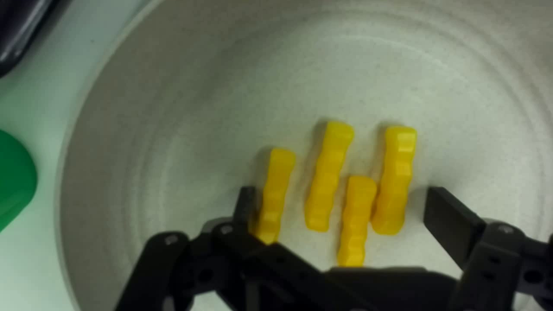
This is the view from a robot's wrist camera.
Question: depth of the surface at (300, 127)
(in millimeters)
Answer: 153 mm

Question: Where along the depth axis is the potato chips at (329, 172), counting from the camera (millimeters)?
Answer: 154 mm

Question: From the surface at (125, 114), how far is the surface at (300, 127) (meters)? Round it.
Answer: 0.08 m

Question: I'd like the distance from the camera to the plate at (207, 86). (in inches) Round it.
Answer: 6 in

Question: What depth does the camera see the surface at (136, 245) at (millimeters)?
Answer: 163 mm

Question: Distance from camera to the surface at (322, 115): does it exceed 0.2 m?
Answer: no

